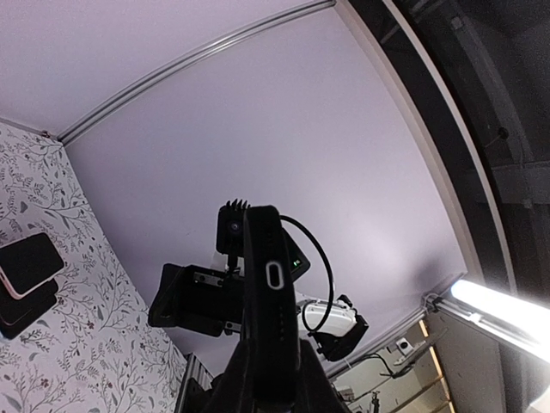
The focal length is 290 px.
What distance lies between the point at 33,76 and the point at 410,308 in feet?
3.92

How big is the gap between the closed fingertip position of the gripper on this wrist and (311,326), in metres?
0.40

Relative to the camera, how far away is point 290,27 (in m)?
0.79

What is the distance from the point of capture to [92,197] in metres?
0.72

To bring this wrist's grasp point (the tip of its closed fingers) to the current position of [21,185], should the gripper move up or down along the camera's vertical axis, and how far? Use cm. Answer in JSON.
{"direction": "up", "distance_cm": 8.5}

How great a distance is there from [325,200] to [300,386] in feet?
2.51

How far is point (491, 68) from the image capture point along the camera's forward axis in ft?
5.30

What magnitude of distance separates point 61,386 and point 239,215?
0.36 metres

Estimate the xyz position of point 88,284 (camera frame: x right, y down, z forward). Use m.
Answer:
(-0.372, 0.165, 0.499)

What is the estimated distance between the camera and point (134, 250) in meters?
0.74

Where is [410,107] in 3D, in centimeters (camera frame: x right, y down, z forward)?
(122.7, -84.4, 232.6)

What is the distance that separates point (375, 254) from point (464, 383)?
189.25 inches

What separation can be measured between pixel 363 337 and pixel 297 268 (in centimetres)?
62.8

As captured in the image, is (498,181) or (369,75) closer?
(369,75)

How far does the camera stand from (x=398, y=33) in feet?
7.12

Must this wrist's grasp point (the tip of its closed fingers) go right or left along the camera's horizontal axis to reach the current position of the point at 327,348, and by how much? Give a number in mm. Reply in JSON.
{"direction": "right", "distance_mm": 112}

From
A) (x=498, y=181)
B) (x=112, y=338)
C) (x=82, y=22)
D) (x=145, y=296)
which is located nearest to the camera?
(x=82, y=22)

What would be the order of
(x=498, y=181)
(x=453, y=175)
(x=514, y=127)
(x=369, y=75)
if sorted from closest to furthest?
1. (x=369, y=75)
2. (x=514, y=127)
3. (x=498, y=181)
4. (x=453, y=175)

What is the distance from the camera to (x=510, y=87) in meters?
1.59

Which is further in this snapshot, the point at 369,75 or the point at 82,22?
the point at 369,75

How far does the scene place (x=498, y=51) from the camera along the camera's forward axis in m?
1.56

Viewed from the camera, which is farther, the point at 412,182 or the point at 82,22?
the point at 412,182

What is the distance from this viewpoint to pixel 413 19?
1.76m

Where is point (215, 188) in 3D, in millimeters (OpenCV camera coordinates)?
(-153, -37, 773)

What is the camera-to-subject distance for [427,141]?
2362 millimetres

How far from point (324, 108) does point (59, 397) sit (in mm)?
882

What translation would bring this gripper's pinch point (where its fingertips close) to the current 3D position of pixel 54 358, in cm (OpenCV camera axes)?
(-31.6, 17.3, 20.7)
